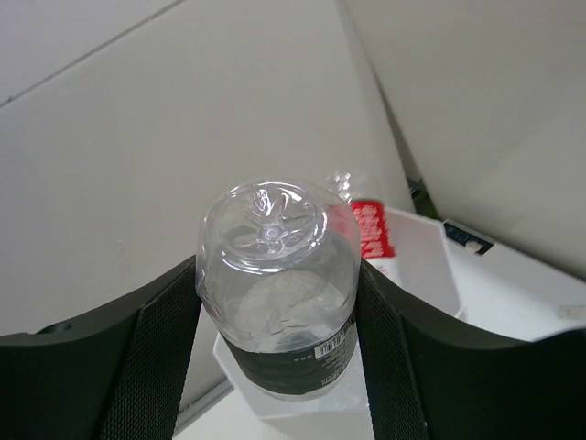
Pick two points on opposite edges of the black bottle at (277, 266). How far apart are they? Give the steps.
Actual span ~ 7.8 cm
Opposite edges: (273, 392), (281, 181)
Span in pixels = sqrt((281 - 273)**2 + (392 - 181)**2) = 211 px
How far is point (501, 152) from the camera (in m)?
0.47
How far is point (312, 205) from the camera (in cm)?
13.2
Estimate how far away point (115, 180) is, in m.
0.51
